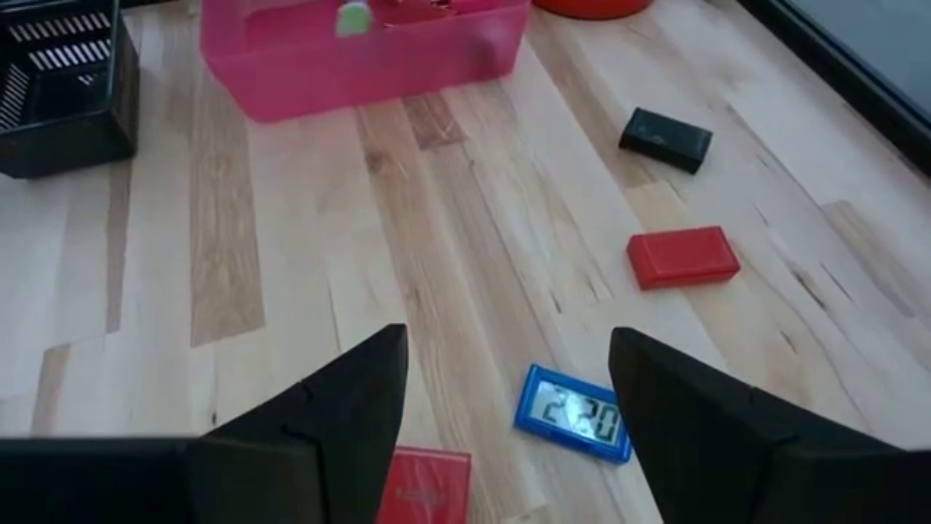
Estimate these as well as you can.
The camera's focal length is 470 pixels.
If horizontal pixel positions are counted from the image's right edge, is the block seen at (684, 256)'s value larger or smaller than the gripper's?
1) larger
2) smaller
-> 2
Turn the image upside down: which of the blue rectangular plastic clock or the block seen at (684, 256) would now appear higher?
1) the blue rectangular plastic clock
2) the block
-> 1
